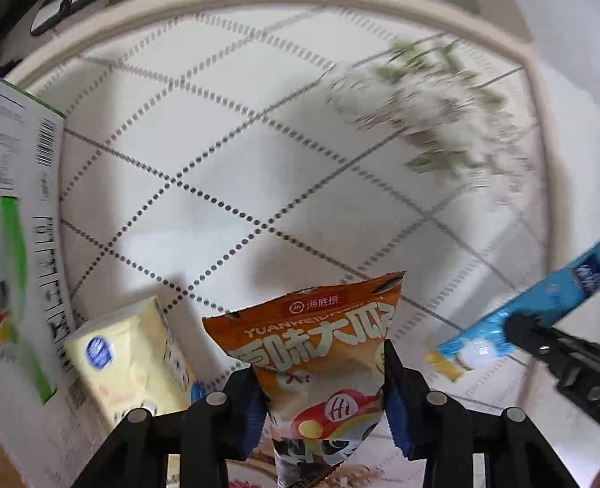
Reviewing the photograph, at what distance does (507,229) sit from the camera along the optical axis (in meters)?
0.180

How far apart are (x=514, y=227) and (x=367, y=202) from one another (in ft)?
0.458

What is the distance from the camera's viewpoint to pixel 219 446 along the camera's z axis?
0.057 meters

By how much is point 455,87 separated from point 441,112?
33 mm

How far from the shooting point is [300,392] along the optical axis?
3.20 inches

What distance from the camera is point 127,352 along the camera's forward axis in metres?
0.113

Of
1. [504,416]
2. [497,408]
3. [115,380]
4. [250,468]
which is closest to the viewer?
[504,416]

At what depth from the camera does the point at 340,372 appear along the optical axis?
8.3cm

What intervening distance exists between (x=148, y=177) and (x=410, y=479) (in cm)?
35.9

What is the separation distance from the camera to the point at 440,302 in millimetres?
177

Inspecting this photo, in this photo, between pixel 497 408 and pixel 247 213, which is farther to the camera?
pixel 497 408

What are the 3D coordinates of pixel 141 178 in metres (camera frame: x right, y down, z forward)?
(-0.097, -0.042, 0.145)

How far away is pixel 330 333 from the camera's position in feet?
0.286

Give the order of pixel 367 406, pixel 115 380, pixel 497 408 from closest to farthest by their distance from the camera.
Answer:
pixel 367 406 → pixel 115 380 → pixel 497 408

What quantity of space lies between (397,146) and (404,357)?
14.8cm

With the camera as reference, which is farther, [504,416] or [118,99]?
[118,99]

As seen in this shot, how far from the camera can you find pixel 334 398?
0.265 ft

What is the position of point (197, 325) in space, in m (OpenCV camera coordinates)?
(-0.065, 0.049, 0.157)

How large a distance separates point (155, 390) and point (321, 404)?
0.318ft

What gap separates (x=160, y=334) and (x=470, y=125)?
257 mm

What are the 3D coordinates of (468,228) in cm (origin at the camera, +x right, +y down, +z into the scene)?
(12.2, -1.4, 17.4)

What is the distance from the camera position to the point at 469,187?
0.172 m
